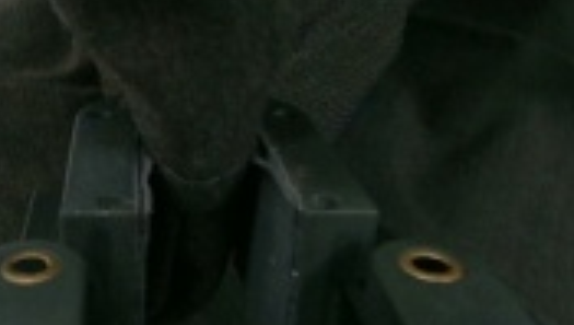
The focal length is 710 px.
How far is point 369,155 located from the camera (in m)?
0.23

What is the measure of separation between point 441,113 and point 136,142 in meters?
0.17

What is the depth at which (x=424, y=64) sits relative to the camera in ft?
0.83

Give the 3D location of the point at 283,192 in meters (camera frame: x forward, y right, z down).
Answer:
(0.084, -0.001, 0.003)

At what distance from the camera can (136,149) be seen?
0.296ft

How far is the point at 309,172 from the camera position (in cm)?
8.8

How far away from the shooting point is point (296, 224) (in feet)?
0.26

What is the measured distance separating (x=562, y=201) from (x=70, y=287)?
0.618 feet

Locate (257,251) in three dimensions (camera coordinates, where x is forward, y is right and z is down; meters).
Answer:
(0.092, -0.004, 0.011)

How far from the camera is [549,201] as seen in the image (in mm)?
226

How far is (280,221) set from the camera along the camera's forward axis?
84mm

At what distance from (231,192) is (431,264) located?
0.03m

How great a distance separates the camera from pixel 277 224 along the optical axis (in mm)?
85

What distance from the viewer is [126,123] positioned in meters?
0.10

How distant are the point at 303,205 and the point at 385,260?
10 millimetres

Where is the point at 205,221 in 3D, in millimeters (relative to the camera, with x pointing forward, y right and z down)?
(95, -11, 8)

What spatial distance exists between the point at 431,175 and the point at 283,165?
145 millimetres
